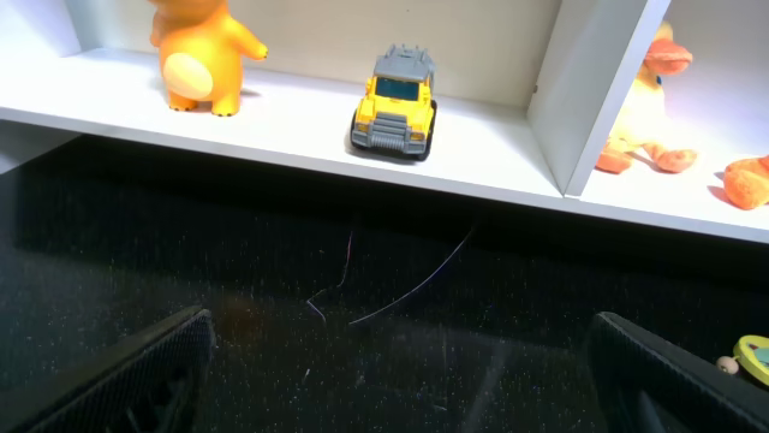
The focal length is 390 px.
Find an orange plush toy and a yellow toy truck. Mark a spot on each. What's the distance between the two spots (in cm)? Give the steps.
Orange plush toy: at (201, 37), depth ≈ 30.5 cm
Yellow toy truck: at (393, 119), depth ≈ 28.0 cm
Offset across the image ≈ 16.7 cm
Depth offset = 30.5 - 28.0 = 2.5 cm
Distance = √(offset across the image² + depth offset²) = √(16.7² + 2.5²) = 16.9 cm
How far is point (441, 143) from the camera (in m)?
0.343
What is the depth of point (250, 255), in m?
0.337
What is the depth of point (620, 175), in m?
0.327
